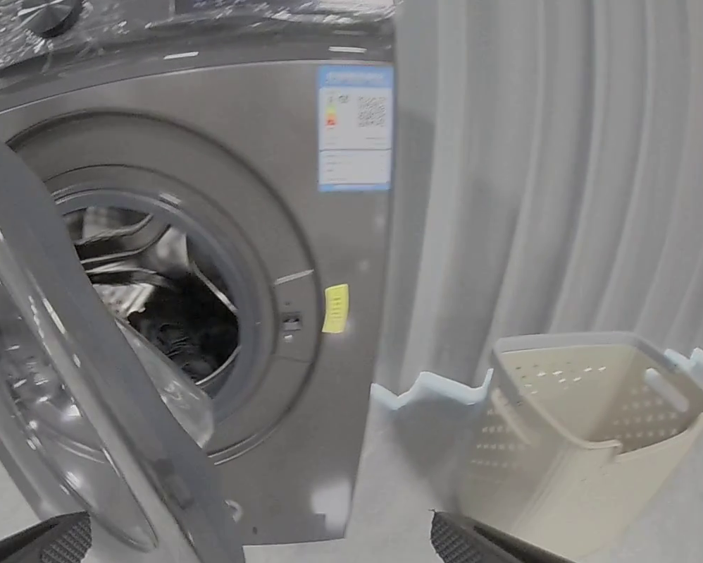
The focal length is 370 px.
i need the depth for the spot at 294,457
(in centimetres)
That's 45.9 centimetres.
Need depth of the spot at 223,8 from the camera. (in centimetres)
25.6 centimetres or so.
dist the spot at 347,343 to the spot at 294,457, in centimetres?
Somewhere around 19.0 centimetres.
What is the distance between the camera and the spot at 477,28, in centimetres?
Looks like 73.2 centimetres.
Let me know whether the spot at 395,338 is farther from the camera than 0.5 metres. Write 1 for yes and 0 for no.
1
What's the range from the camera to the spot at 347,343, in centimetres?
Somewhere near 40.7 centimetres.
